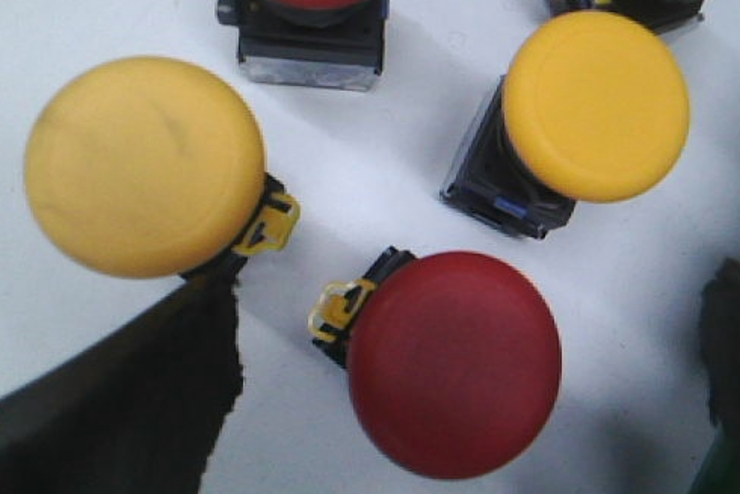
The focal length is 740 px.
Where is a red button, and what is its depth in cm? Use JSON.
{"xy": [453, 348], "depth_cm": 12.8}
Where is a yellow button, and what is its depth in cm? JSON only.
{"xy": [145, 153], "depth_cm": 12.6}
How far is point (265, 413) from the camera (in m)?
0.190
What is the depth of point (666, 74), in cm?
14.7
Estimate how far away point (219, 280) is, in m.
0.107
